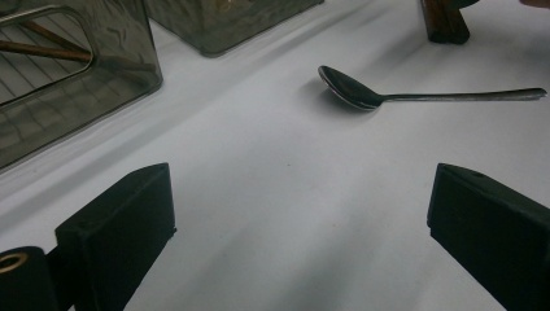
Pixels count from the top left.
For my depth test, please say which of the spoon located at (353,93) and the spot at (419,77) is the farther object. the spot at (419,77)
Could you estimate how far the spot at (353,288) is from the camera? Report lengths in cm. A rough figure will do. approximately 12 cm
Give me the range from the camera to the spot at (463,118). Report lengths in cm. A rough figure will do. approximately 19 cm
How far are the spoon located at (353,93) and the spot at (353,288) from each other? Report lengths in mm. approximately 113 mm
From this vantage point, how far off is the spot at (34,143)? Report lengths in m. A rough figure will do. approximately 0.14 m
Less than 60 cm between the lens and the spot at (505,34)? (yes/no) yes
